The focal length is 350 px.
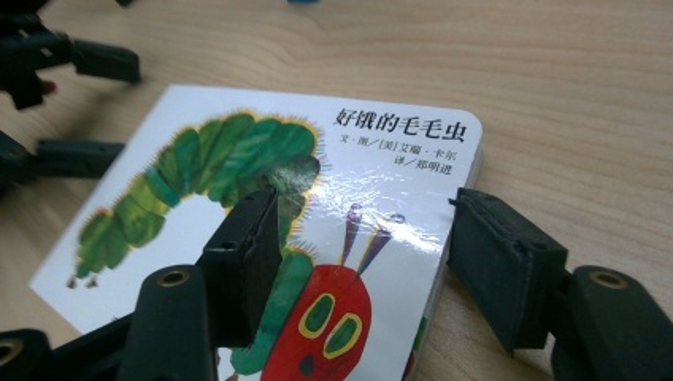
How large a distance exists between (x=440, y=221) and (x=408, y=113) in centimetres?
5.1

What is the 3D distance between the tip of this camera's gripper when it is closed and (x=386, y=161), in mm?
20

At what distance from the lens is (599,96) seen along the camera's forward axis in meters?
0.125

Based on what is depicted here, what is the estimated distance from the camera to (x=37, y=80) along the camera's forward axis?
22.5 centimetres

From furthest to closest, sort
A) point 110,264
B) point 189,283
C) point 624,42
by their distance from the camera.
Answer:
point 110,264 > point 624,42 > point 189,283

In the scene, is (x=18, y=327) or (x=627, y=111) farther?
(x=18, y=327)

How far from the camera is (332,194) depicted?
120mm

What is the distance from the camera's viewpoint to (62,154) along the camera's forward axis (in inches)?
7.38

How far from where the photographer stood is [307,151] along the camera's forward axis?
14.0 centimetres

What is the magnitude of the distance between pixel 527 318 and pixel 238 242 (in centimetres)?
5.9

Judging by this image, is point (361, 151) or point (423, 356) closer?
point (423, 356)

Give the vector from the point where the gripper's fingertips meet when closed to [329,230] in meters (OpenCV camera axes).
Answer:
(-0.011, 0.006, -0.003)

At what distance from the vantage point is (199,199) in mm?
152

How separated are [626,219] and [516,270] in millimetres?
65

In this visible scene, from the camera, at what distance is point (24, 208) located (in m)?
0.231

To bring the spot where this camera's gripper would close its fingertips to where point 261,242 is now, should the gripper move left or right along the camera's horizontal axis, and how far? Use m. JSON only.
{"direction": "left", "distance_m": 0.026}

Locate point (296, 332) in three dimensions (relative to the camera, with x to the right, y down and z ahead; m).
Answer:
(-0.013, 0.047, 0.113)

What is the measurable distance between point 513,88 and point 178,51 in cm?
23.3

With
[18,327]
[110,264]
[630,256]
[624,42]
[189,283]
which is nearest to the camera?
[189,283]

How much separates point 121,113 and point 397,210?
0.233m

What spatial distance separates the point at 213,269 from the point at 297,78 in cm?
14.6

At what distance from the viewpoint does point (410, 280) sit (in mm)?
91

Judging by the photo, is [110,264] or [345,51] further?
[345,51]

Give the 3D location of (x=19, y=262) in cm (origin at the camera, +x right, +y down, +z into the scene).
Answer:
(-19.0, 4.4, 20.6)

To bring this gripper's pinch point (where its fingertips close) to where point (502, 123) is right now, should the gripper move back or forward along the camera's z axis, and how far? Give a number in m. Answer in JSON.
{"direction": "forward", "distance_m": 0.022}

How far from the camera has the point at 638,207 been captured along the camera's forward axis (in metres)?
0.104

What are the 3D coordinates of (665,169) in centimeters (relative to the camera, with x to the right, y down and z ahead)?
(10.3, -0.7, 10.7)
